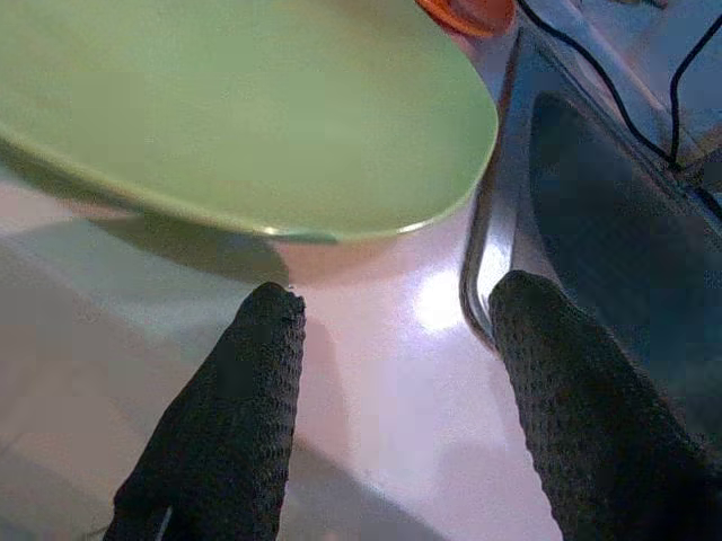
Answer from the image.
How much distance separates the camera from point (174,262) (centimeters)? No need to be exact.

11

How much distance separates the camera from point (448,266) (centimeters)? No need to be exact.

17

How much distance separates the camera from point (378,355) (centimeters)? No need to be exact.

13

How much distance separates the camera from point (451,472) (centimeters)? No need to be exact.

13

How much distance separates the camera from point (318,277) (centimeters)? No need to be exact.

13

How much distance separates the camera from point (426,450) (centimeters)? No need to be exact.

13

